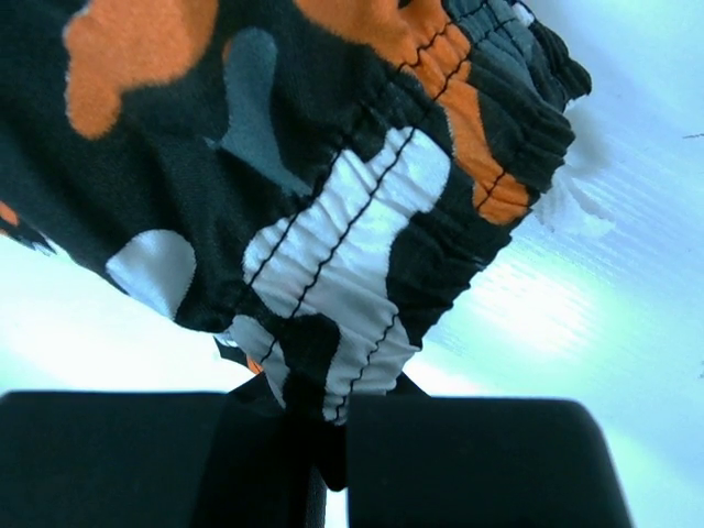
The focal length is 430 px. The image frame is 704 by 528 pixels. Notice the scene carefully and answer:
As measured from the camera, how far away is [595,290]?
0.164 meters

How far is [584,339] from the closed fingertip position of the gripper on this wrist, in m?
0.102

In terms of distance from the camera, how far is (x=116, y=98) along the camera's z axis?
81 mm

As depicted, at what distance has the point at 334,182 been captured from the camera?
0.081 metres

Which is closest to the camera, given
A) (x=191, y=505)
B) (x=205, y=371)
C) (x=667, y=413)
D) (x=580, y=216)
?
(x=191, y=505)

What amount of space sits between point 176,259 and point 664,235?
0.499 feet

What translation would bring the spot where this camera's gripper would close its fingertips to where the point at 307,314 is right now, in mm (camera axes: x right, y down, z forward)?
(-4, -9, -66)

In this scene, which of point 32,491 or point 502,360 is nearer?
point 32,491

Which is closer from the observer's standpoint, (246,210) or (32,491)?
(32,491)

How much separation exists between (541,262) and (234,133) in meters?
0.127

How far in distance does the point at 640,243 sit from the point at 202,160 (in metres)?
0.145

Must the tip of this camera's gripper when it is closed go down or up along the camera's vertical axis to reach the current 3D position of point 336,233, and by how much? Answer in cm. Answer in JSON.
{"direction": "up", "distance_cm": 2.4}

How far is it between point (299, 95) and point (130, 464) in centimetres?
6.6

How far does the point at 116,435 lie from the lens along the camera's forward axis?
3.3 cm

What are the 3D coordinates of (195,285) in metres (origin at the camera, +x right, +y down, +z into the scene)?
(-0.031, 0.005, 0.084)

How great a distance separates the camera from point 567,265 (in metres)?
0.162

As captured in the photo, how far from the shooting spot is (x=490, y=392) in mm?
204

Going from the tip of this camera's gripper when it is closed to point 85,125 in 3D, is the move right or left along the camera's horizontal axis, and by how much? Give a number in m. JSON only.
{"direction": "left", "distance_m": 0.045}

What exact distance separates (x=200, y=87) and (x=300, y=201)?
0.028 meters

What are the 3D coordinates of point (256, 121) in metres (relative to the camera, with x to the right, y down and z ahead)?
(-0.019, -0.025, 0.081)

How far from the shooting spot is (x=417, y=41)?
0.081 m

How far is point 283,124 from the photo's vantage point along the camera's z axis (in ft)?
0.265

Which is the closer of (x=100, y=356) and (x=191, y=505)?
(x=191, y=505)

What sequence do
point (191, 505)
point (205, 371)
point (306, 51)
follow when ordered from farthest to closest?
point (205, 371)
point (306, 51)
point (191, 505)

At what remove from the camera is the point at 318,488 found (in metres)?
0.074

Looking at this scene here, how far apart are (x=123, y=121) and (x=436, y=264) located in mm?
65

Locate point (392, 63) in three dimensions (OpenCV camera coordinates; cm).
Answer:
(0.6, -3.6, 8.1)
